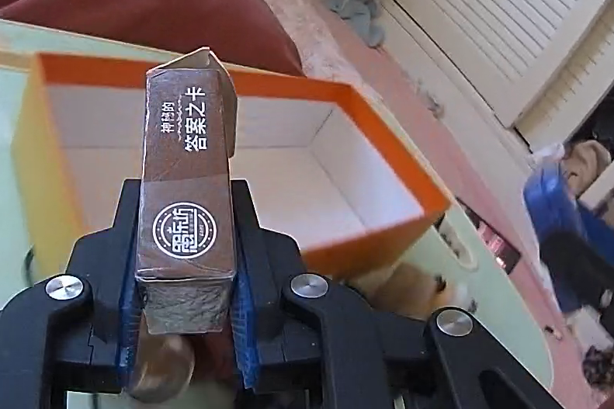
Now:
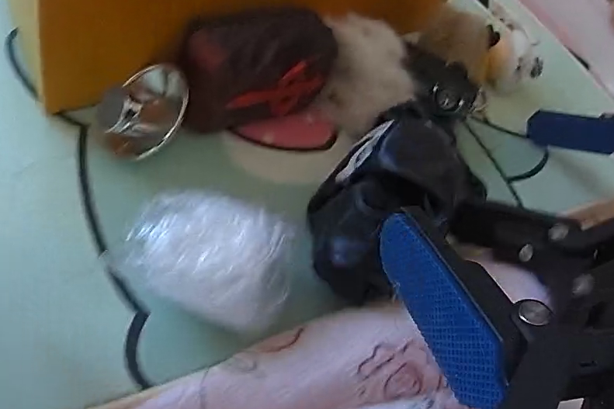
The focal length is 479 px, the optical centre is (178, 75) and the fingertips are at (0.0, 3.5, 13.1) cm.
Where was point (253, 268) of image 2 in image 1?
out of view
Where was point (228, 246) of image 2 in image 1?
out of view
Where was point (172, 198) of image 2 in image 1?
out of view
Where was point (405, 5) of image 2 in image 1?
[371, 263]
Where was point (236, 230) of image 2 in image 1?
out of view
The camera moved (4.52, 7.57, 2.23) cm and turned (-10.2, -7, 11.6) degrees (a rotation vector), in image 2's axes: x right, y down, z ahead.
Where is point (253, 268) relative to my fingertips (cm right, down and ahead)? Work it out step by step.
In image 1: out of view, so can't triangulate
Depth by eye ~ 11.2 cm
Right of the camera ~ 1.9 cm
Down from the camera ~ 4.8 cm
From the fingertips = (right, down, depth) - fingertips = (1.9, 4.8, 11.2) - (0.0, 3.5, 13.1) = (1.9, 1.3, -1.9) cm
Between the fingers? yes
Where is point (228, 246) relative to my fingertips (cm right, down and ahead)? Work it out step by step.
In image 1: out of view, so can't triangulate
Depth by eye ~ 11.4 cm
Right of the camera ~ 1.2 cm
Down from the camera ~ 4.3 cm
From the fingertips = (right, down, depth) - fingertips = (1.2, 4.3, 11.4) - (0.0, 3.5, 13.1) = (1.2, 0.8, -1.7) cm
Between the fingers? yes
